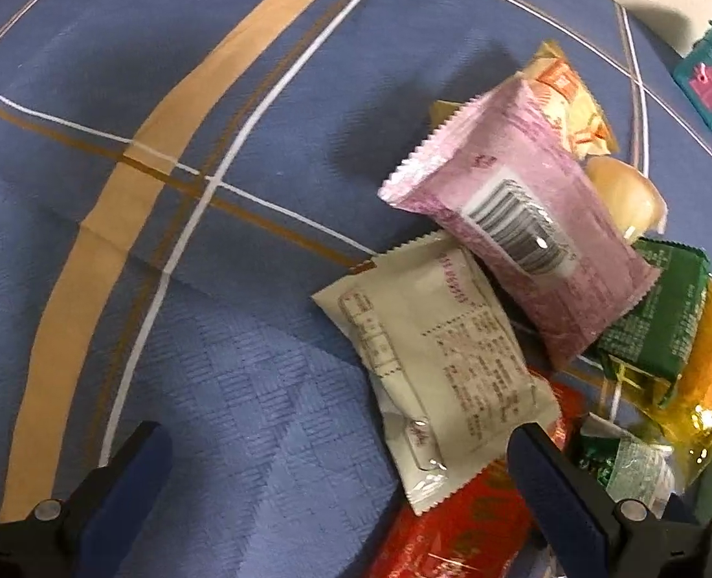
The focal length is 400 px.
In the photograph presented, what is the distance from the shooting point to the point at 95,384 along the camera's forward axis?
0.12m

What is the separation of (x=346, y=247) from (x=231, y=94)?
89mm

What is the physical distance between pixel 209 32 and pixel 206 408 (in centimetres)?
18.0

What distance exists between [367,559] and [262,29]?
243mm

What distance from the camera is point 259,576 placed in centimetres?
11.3

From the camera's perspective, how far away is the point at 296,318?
13.8cm

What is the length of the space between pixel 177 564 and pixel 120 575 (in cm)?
2.7

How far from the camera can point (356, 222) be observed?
150 millimetres

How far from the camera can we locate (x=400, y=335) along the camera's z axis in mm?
124

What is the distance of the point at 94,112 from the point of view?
144 millimetres

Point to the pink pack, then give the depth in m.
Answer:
[521,217], 0.109 m

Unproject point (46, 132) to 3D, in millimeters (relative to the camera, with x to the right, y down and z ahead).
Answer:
(-147, -79, 138)

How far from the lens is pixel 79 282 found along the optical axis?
127mm

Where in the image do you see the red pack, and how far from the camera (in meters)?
[443,560], 0.115 meters

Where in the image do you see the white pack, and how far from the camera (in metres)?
(436, 359), 0.122 metres

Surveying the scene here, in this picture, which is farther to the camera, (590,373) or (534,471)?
(590,373)

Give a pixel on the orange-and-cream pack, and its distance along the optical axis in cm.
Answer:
(571, 107), 14.4 cm

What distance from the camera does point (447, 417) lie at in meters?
0.12

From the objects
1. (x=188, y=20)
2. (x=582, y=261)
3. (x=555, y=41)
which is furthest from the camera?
(x=555, y=41)

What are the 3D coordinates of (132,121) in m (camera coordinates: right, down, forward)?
(-0.098, -0.077, 0.146)

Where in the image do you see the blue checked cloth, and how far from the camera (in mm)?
(210, 61), 159 mm

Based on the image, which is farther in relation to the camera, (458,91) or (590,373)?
(458,91)
